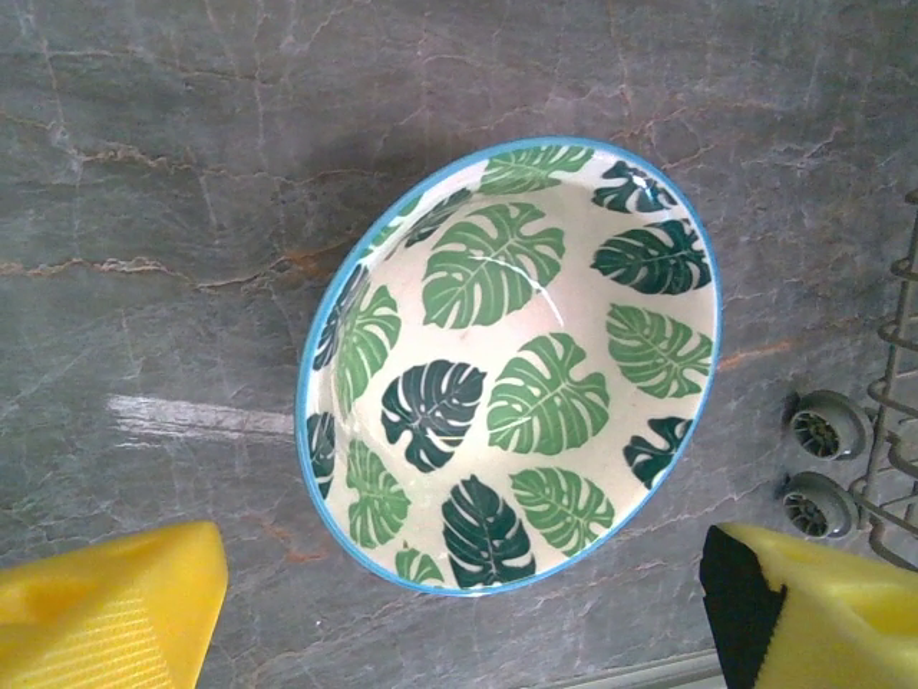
**Question:** To get the dish rack at column 829, row 427 out of the picture by the shortest sideways route, do I slide it left or right?
A. left
B. right
**Answer:** B.

**Question:** Splitting the image down the middle, would the right piece hold more or less of the dish rack at column 829, row 427 than the left piece?
A. less
B. more
**Answer:** B.

